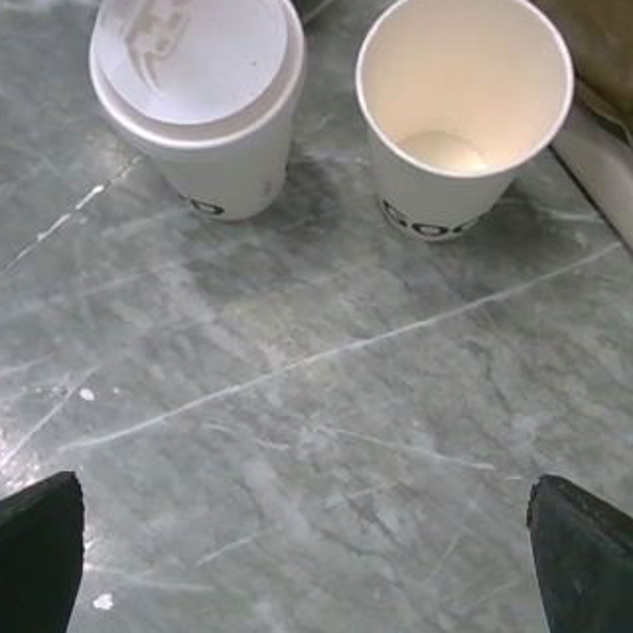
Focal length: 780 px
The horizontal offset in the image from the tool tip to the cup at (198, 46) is 0.052m to the left.
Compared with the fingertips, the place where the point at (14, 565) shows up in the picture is lower.
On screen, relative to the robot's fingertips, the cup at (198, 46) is higher.
